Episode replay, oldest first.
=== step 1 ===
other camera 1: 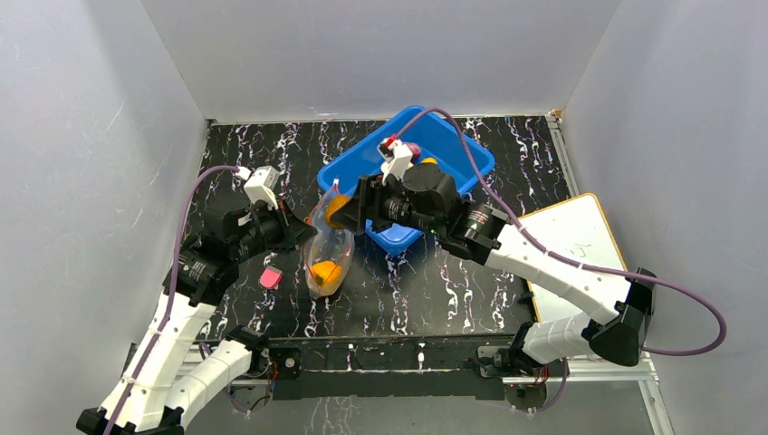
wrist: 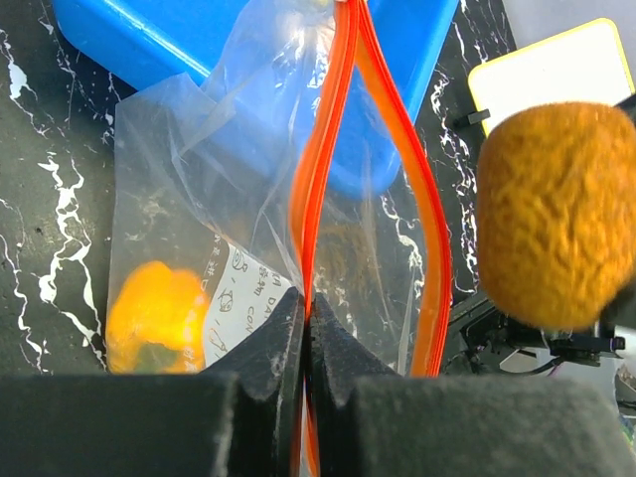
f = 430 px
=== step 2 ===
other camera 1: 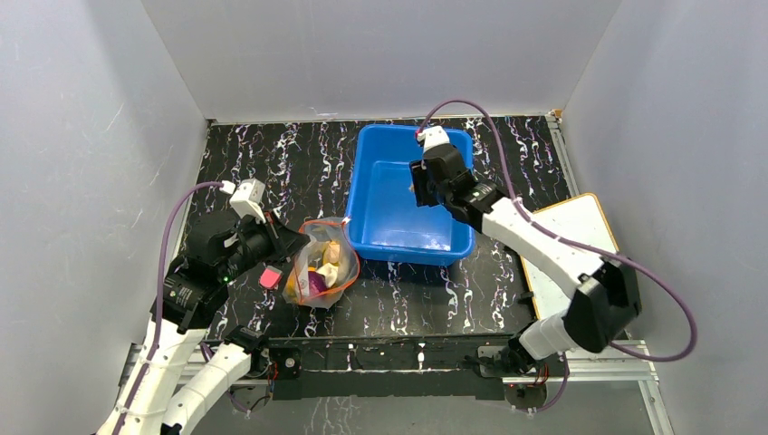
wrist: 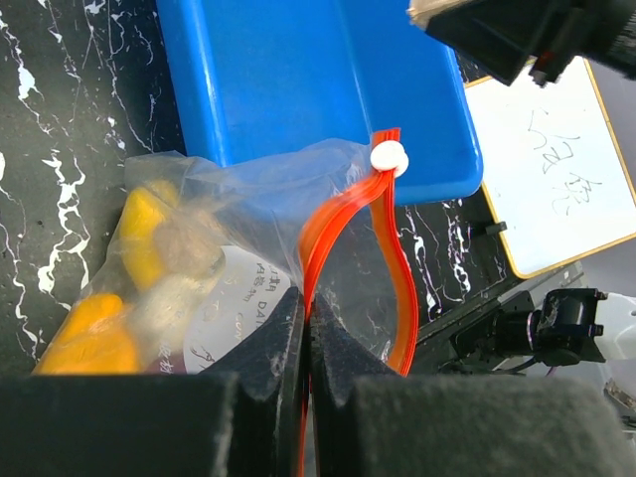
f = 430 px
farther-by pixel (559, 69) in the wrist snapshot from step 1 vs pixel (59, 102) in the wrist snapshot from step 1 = 24.5 cm
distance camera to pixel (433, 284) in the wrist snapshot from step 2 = 56.6 cm
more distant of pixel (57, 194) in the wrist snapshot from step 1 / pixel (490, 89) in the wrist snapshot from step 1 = pixel (490, 89) in the wrist snapshot from step 1
